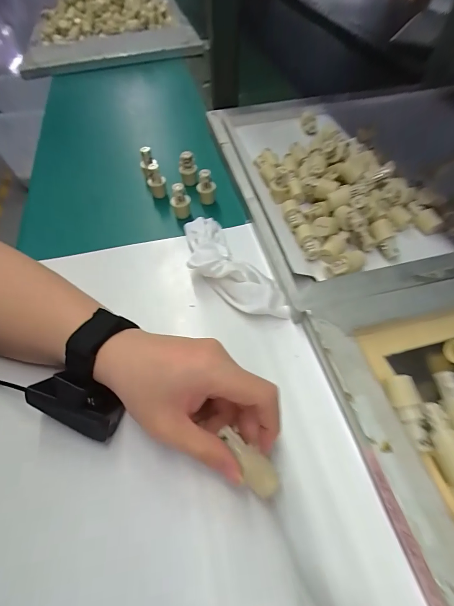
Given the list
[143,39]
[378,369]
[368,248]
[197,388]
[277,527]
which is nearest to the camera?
[197,388]

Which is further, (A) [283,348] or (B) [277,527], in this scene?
(A) [283,348]

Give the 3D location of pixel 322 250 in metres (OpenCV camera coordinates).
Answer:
(0.103, -0.057, 0.336)

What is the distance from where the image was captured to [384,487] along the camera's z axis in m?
0.21

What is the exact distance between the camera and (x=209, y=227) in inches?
14.71

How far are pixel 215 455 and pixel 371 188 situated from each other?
0.35 m

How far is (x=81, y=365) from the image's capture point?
23.2 cm

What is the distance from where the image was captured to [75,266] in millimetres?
363

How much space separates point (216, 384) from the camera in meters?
0.20

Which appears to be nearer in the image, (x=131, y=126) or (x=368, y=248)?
(x=368, y=248)

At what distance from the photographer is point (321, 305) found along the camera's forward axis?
0.28 meters

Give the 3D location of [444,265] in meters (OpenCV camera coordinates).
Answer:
(0.222, -0.039, 0.317)

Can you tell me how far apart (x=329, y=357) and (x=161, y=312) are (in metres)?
0.19

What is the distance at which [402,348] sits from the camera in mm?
282

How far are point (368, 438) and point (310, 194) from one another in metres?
0.29

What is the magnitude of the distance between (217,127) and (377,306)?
42.9 centimetres

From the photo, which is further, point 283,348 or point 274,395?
point 283,348

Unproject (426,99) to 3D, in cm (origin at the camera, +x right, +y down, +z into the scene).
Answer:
(40.9, -41.7, 63.7)

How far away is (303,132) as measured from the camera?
1.691ft

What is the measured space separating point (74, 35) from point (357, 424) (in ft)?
3.36

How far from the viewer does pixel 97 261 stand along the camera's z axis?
0.37 meters

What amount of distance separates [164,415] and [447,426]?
8.02 inches

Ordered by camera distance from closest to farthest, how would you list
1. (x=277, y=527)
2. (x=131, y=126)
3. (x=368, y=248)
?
1. (x=277, y=527)
2. (x=368, y=248)
3. (x=131, y=126)
